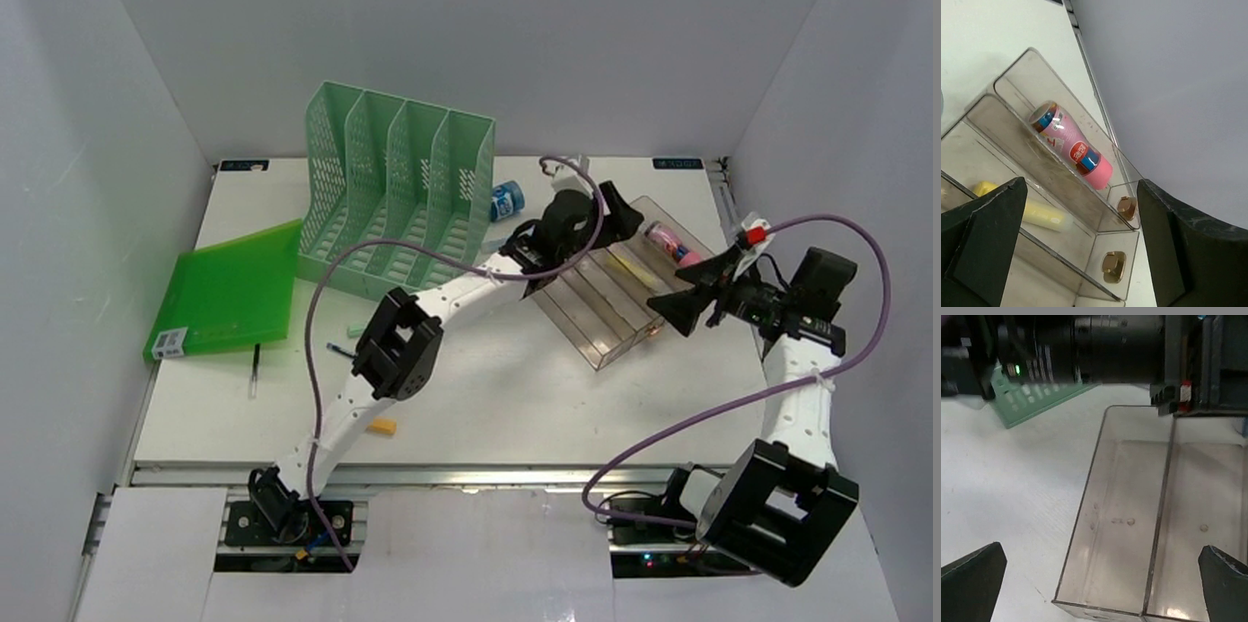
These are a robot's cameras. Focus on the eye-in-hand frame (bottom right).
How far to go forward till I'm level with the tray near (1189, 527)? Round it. 15 centimetres
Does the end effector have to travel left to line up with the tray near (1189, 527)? no
